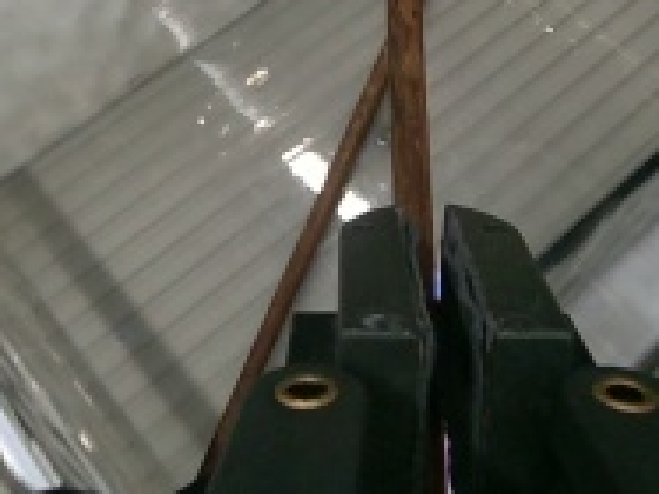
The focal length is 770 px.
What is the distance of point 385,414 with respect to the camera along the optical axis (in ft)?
0.244

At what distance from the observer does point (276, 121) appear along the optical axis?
0.819ft

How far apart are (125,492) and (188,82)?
132mm

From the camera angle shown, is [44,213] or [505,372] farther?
[44,213]

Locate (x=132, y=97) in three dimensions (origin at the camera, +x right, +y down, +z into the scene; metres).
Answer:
(-0.067, -0.051, 0.259)

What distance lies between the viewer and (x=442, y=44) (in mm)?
257

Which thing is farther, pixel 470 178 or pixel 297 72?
pixel 297 72

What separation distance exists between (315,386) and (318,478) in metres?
0.012

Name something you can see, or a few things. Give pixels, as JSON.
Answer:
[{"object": "brown chopstick", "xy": [407, 54]}]

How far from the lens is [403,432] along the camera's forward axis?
0.244 feet

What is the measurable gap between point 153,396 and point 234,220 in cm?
5.7

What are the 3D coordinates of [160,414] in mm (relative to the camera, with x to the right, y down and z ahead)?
(-46, 46, 213)

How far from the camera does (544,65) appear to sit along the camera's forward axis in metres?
0.250

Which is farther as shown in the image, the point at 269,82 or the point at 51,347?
the point at 269,82

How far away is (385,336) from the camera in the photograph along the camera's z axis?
0.072 m

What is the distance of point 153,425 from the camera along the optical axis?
21.2 centimetres

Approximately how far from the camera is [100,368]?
22.0cm

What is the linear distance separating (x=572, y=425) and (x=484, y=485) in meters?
0.014
